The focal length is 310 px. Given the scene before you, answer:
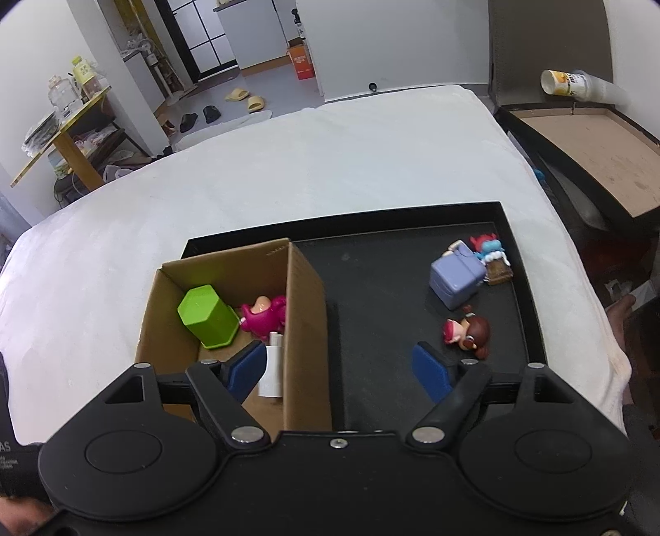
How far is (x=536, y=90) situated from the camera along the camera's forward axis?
0.519m

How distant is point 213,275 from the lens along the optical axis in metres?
0.286

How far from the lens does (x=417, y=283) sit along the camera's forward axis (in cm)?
31.5

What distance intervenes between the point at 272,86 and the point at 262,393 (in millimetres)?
2218

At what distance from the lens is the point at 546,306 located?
259 mm

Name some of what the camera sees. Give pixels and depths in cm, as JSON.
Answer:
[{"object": "brown-haired figurine", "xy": [470, 332], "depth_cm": 24.8}, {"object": "white bed", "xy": [330, 157], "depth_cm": 47.8}, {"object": "pink toy", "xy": [266, 316], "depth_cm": 28.7}, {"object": "black tray", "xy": [520, 289], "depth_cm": 26.8}, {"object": "lilac block", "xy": [455, 276], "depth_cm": 26.3}, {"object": "green cup", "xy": [208, 316], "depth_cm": 27.2}]

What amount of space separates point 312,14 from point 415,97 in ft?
3.449

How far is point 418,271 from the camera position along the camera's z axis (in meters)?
0.321

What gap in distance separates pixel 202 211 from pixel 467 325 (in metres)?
0.442

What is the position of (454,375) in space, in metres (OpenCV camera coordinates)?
(0.038, 0.033, 0.092)

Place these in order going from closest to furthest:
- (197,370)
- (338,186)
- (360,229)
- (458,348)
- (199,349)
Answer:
(197,370) < (458,348) < (199,349) < (360,229) < (338,186)

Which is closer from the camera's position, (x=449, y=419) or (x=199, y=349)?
(x=449, y=419)

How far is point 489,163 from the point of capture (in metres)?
0.390

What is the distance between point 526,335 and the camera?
0.253m

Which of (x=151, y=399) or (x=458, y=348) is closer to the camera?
(x=151, y=399)

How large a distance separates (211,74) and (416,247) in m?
3.342

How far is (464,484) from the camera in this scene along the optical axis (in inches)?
1.62

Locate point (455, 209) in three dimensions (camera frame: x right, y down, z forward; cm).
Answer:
(13.1, -7.1, 32.2)
